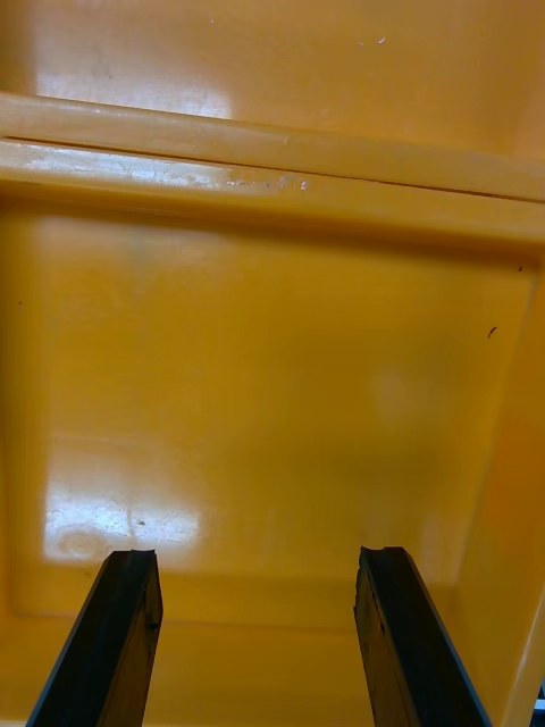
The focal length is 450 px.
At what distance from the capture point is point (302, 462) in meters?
0.275

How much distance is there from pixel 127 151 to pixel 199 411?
14.7 centimetres

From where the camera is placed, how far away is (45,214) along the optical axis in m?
0.232

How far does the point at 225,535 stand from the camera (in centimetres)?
28.6

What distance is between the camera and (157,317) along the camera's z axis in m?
0.249

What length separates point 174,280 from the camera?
9.61 inches

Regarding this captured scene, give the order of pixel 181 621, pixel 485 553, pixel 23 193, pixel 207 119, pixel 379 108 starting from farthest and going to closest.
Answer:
pixel 181 621 → pixel 485 553 → pixel 379 108 → pixel 23 193 → pixel 207 119

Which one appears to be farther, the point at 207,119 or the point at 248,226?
the point at 248,226

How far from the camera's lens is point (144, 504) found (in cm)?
27.9

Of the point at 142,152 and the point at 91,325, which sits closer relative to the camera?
the point at 142,152

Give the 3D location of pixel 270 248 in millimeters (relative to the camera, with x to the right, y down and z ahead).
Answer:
(5, -56, 242)

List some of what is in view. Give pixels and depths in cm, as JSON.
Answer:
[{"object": "yellow bin", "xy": [274, 375], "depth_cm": 26.0}]

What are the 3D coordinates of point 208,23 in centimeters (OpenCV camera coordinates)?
(-2.6, -16.0, 21.5)

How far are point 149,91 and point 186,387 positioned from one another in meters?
0.157

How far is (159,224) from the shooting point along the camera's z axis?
0.237 meters

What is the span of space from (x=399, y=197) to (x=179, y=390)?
6.15 inches

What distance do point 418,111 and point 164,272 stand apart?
0.157 metres

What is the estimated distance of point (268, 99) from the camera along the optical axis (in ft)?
0.735
